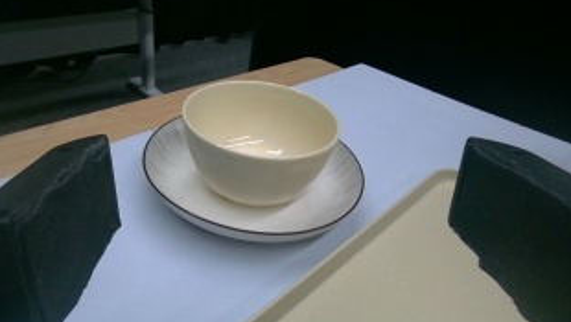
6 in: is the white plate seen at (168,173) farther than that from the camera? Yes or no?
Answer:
yes
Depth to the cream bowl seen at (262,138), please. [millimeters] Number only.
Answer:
368
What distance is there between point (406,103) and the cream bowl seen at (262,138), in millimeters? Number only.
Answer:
275
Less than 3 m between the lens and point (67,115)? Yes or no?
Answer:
yes
